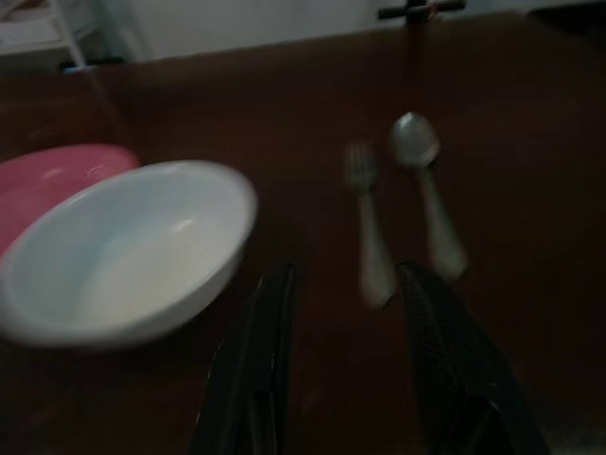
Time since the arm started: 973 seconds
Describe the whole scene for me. The photo is dim and blurry, showing a dark tabletop with a white bowl on the left and a pink dish partly behind it. A fork and a spoon lie side by side to the right of the bowl. Two dark gripper fingers reach in from the bottom, and a pale wall is visible at the back.
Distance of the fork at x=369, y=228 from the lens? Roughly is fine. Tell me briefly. I'd say 28 cm.
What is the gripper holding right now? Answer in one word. Nothing
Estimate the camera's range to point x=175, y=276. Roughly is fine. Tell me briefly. Roughly 26 cm from the viewpoint.
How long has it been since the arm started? 973 seconds
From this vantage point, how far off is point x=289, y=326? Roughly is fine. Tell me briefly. 8 cm, roughly.
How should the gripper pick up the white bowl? Pinch its rim gently with one finger inside and one outside, then lift it while keeping it level.
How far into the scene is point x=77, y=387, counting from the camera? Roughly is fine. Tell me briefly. Depth: 21 cm.
